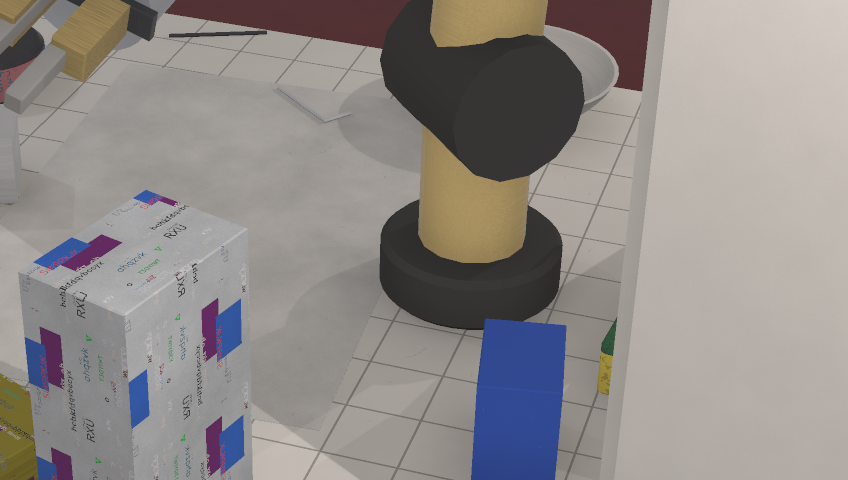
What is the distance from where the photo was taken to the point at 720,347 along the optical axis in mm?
759

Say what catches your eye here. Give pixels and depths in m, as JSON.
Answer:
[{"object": "box", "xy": [518, 401], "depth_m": 0.937}, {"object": "hex key", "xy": [311, 110], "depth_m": 1.317}]

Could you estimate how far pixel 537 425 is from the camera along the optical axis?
3.098 ft

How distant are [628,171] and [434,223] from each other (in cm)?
22.4

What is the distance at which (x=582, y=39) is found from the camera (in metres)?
1.362

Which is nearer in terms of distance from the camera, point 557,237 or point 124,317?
point 124,317

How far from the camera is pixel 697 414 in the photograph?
781 mm

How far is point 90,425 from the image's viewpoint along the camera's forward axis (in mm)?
849

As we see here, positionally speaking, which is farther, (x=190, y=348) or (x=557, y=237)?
(x=557, y=237)

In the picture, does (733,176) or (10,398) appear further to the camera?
(10,398)

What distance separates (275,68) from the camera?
1.378 metres

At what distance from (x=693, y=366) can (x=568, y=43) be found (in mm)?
632

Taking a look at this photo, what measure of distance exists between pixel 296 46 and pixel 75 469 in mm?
603

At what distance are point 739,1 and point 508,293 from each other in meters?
0.421

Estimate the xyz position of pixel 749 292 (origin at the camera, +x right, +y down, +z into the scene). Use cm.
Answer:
(13.2, 2.1, 74.0)

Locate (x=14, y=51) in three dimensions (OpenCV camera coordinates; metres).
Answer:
(-0.294, -0.135, 1.309)

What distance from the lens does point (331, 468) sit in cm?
97.9

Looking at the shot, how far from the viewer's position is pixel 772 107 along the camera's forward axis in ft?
2.285
